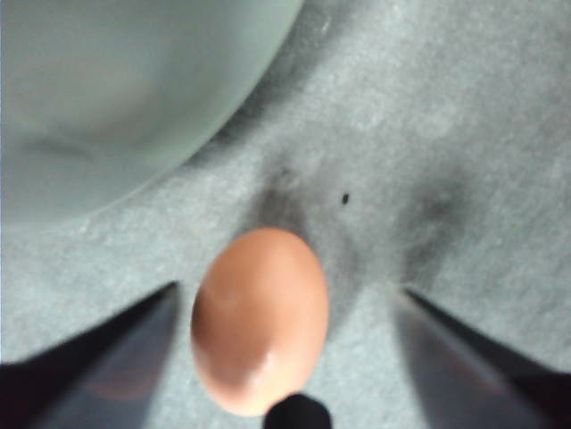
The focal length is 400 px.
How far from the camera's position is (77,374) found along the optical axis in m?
0.08

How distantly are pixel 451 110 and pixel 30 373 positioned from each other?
0.13 m

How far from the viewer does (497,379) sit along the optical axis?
8.1 cm

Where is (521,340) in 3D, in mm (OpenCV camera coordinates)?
(77, 43, 136)

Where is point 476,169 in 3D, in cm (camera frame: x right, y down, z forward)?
(6.1, -1.5, 13.5)

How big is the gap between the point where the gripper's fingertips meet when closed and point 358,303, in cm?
2.7

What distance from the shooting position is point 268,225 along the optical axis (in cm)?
14.7

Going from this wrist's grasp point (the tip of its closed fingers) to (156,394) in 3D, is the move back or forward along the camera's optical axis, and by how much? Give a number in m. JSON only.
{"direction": "back", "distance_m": 0.020}

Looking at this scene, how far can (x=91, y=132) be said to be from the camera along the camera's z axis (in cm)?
14.2

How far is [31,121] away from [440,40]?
0.15m

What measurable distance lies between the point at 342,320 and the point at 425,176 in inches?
2.31

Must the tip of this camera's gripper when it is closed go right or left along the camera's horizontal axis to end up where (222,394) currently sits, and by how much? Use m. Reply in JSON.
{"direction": "left", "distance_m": 0.021}

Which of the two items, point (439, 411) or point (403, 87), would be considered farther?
point (403, 87)

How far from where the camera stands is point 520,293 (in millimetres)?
135

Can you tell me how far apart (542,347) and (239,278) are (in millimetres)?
104

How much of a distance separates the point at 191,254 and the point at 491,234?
0.11 metres

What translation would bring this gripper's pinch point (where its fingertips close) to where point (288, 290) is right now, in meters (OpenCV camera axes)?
(-0.001, -0.004, -0.018)

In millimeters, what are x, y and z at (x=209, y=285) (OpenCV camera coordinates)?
(-25, 22, 121)

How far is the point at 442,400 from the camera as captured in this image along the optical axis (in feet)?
0.33

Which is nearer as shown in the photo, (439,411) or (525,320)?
(439,411)

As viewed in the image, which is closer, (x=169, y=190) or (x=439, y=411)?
(x=439, y=411)

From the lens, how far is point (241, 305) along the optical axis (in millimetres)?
115

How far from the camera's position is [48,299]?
163 millimetres

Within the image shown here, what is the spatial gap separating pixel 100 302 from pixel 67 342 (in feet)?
0.25

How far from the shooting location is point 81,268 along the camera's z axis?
0.16m
